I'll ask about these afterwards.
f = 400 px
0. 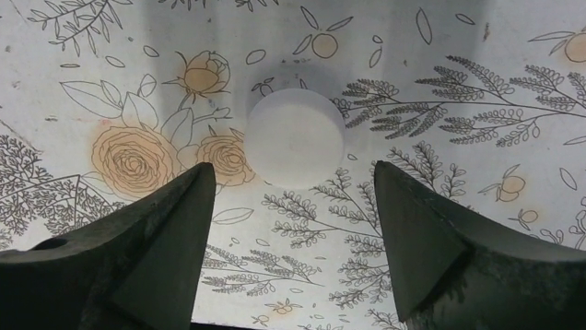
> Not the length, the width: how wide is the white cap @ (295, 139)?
3.7 cm
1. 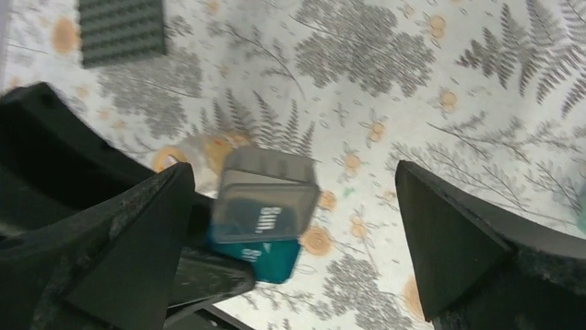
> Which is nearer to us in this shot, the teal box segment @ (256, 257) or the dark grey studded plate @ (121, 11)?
the teal box segment
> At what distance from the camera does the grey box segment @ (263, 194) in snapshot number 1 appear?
15.3 cm
